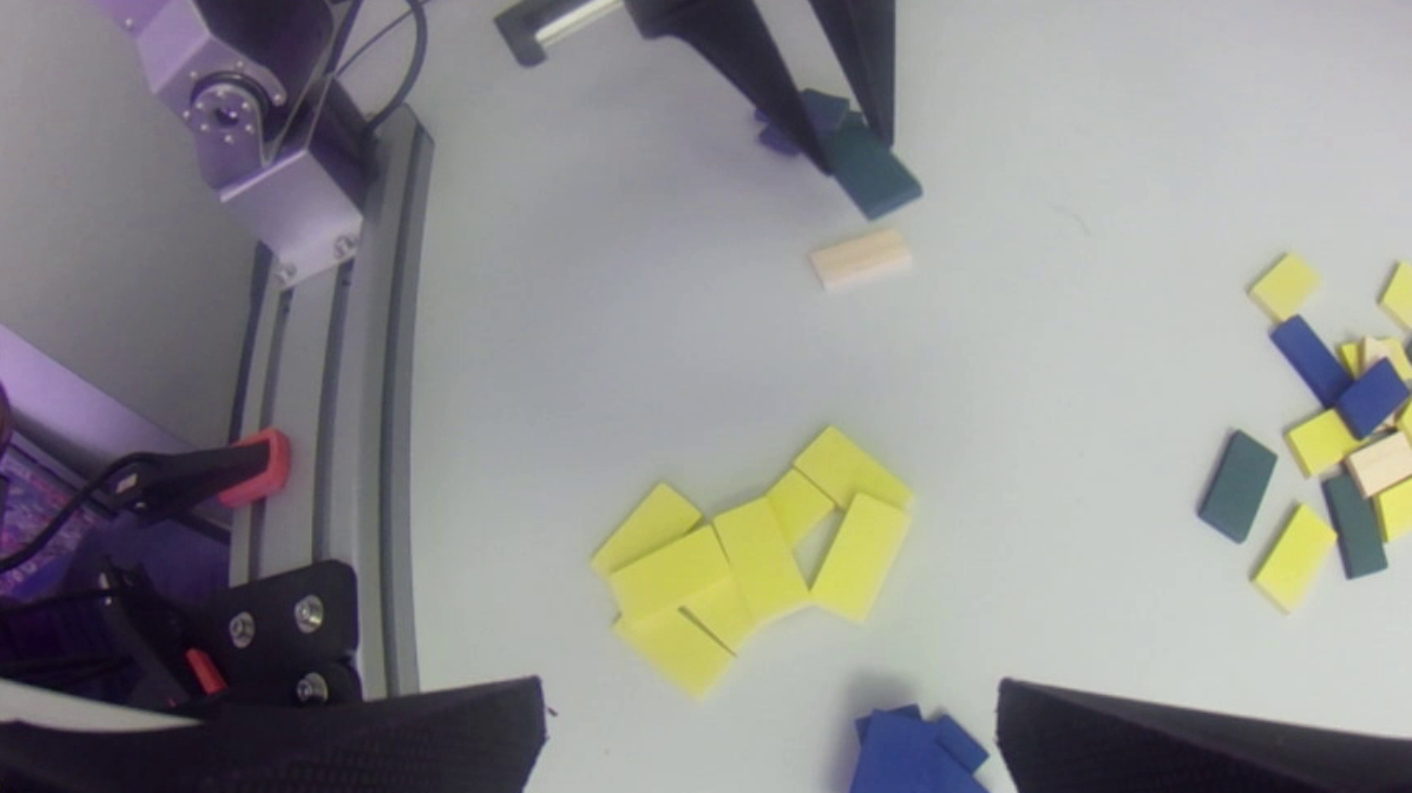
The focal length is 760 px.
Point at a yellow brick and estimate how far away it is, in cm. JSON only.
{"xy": [878, 523], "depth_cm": 25.8}
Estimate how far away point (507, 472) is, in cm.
29.7
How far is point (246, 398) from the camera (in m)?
0.287
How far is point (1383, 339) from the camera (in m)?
0.264
